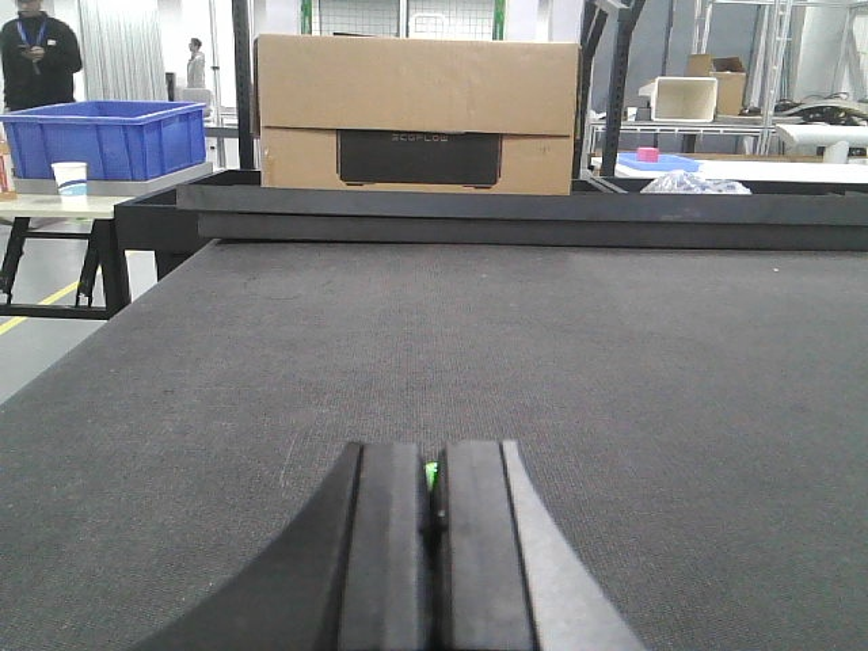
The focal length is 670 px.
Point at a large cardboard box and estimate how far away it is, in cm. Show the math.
Location: (415, 109)
Edges: (259, 110), (572, 118)
Size in the image = √((572 − 259)² + (118 − 110)²) = 313 px
Real size ≈ 43.1 cm
Distance = focal length × real size ÷ size in the image = 670 × 43.1 ÷ 313 = 92.3 cm
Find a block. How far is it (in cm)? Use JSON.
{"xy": [429, 475], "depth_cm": 10.0}
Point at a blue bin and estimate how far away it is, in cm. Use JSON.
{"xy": [102, 136], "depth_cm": 139.5}
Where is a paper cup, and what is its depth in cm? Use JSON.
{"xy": [69, 178], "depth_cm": 134.7}
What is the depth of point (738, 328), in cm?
66.3
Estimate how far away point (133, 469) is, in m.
0.410
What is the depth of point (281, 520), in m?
0.368
